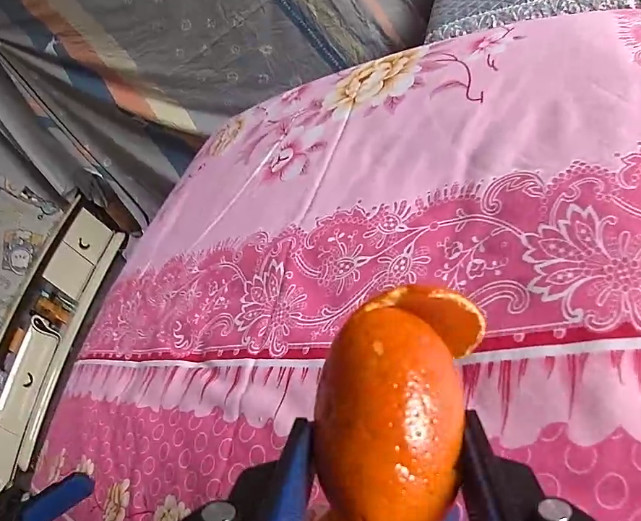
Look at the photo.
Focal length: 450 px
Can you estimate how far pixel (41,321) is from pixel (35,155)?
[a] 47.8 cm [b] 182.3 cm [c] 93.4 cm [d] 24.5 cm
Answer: c
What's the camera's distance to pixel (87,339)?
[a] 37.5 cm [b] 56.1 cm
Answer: b
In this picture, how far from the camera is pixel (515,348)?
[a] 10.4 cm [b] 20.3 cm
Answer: b
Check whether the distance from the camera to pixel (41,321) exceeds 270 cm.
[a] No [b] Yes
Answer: a
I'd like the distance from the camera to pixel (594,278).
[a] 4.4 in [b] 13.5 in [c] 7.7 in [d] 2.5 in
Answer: c
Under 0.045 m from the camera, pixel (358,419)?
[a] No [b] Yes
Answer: a
